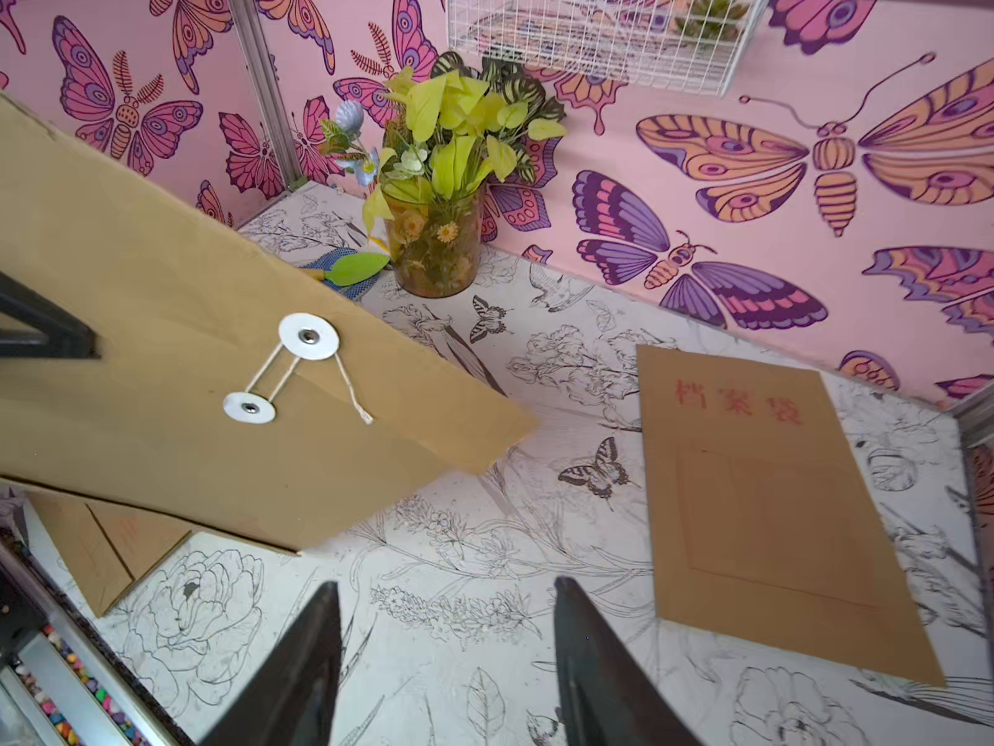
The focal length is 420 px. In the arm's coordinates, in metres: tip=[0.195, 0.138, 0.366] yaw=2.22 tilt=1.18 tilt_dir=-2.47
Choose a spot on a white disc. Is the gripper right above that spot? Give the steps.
White disc: at (309, 337)
Spot straight below the gripper: (469, 717)
Offset right in the picture ≈ -0.062 m
Offset up in the picture ≈ 0.101 m
Picture right, in the arm's axes = (cos(yaw), sin(yaw)) = (cos(2.22), sin(2.22)) = (-0.605, 0.797)
Picture up, in the arm's axes = (-sin(yaw), cos(yaw)) = (-0.797, -0.605)
Move = offset right × picture right + offset up × picture up = -0.062 × (-0.605, 0.797) + 0.101 × (-0.797, -0.605) = (-0.043, -0.111) m
Goal = tip + move = (0.195, 0.138) + (-0.043, -0.111) = (0.152, 0.027) m
Distance to move = √((-0.043)² + (-0.111)²) = 0.119 m
Lined up (within 0.02 m)? 0.119 ≥ 0.02, so no
